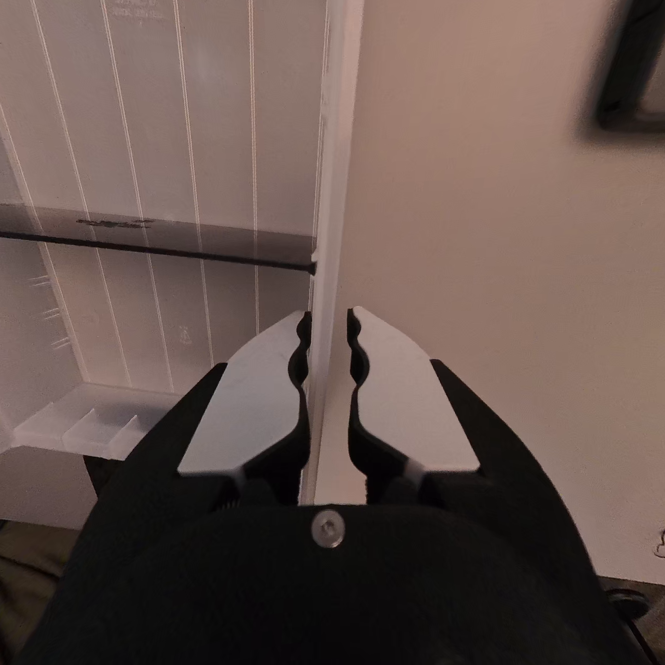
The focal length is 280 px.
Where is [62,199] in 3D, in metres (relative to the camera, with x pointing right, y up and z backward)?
(-0.162, 0.080, -0.169)

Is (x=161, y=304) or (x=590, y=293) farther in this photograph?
(x=161, y=304)

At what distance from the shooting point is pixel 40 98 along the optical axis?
5.82 inches

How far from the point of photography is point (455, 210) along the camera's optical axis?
15.4cm

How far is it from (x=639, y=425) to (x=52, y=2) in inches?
16.26

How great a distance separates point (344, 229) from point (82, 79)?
0.495ft

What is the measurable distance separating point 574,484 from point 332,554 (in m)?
0.28

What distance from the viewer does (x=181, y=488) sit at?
0.06 m

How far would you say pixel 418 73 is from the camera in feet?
0.43

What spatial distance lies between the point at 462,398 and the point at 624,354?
175 millimetres

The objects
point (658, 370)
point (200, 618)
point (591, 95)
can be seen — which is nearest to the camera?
point (200, 618)

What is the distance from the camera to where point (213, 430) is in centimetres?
7.3

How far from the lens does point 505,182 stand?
14.6 cm

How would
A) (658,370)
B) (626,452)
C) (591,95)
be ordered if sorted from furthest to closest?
(626,452), (658,370), (591,95)

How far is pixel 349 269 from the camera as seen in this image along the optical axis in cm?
17.3

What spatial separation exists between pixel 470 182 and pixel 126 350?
0.25m

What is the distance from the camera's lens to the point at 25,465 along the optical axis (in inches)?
11.19

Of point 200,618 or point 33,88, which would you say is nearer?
point 200,618

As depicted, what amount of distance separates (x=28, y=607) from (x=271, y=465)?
0.52 m

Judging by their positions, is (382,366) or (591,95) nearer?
(382,366)

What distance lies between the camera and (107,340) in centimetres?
20.9

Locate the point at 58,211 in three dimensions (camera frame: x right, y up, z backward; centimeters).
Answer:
(-16.7, 7.4, -17.3)

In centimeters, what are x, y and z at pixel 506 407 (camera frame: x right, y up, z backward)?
(12.4, -5.3, -20.4)
